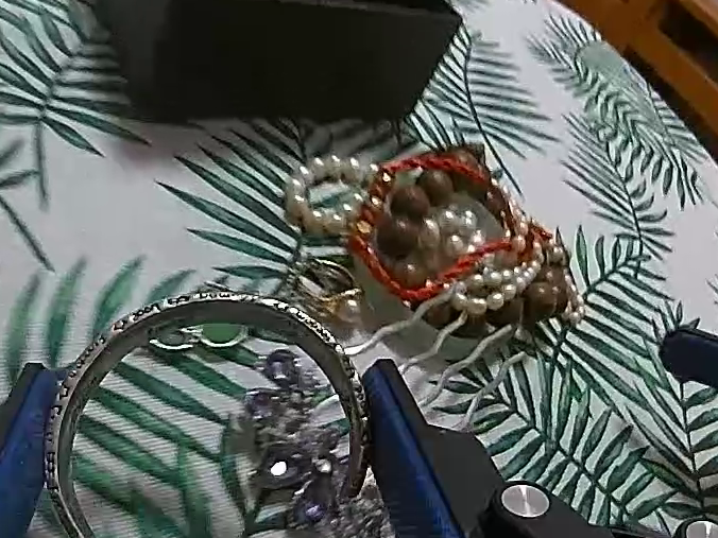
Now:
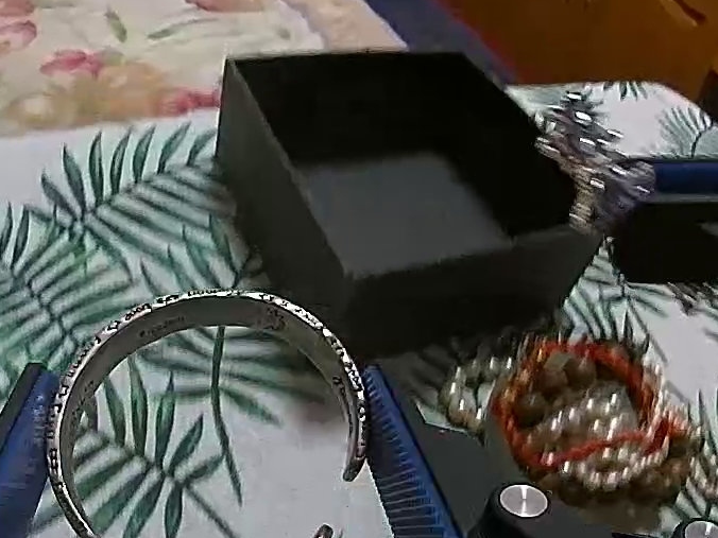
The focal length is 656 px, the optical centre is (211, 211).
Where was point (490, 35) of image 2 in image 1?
out of view
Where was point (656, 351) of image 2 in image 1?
[511, 181]
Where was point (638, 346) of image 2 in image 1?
[493, 172]
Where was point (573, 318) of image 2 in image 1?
[421, 134]
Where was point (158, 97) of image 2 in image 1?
out of view
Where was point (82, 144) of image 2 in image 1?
out of view
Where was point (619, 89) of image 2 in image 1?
out of view
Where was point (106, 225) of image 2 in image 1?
out of view
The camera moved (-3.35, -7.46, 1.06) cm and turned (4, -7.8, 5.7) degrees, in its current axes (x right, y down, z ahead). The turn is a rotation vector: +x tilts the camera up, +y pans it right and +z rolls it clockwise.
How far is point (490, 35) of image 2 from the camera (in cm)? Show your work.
Same point in image 1: out of view, so can't triangulate
Depth by eye ≈ 164.4 cm
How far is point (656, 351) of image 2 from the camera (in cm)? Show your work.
Same point in image 1: (511, 181)
Lens distortion: too large to triangulate
Depth by eye ≈ 24.8 cm
